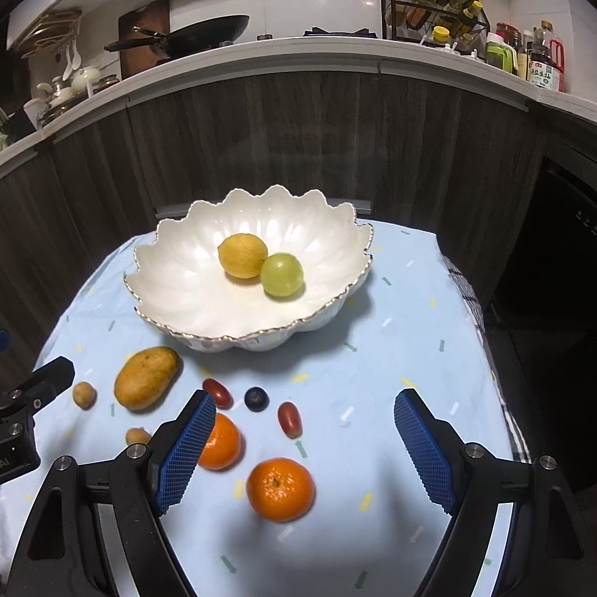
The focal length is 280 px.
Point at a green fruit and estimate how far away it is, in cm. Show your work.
Pixel: (281, 274)
Edge pixels: (260, 279), (303, 274)
Apparent span = √((303 - 260)² + (279 - 274)²) = 43 px
Physical span ≈ 4.8 cm
Depth = focal length · physical span / apparent span = 280 · 4.8 / 43 = 31.3 cm
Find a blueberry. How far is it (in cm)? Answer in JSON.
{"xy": [256, 398], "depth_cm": 23.4}
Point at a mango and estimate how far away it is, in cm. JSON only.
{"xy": [146, 377], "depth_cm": 22.6}
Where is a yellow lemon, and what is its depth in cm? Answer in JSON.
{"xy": [243, 255], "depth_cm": 31.4}
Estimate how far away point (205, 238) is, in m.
0.386
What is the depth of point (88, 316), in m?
0.315
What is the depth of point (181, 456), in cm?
7.8
